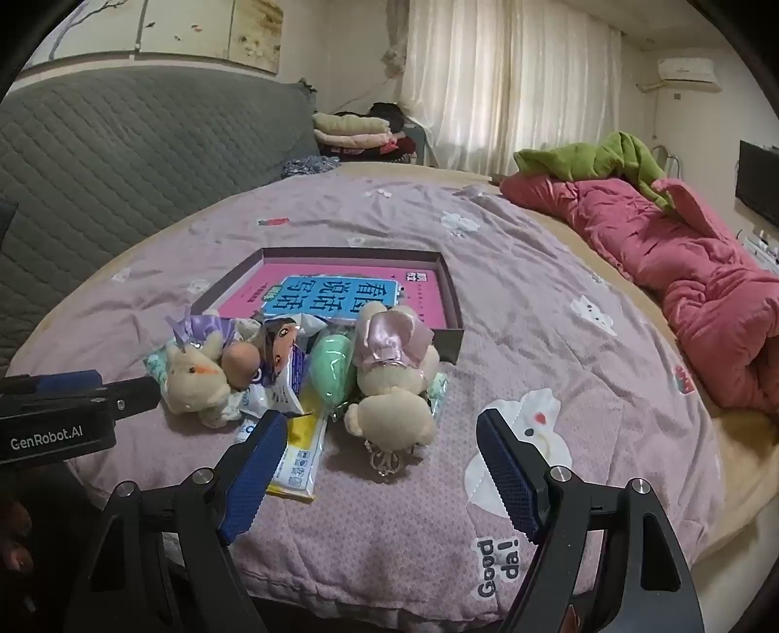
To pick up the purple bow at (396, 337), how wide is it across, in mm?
That'd be about 38 mm.
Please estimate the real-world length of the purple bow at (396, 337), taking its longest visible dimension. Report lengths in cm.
5.3 cm or so.
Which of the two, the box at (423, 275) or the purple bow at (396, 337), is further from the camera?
the box
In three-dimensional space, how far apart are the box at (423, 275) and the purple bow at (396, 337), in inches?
The distance is about 10.5 in.
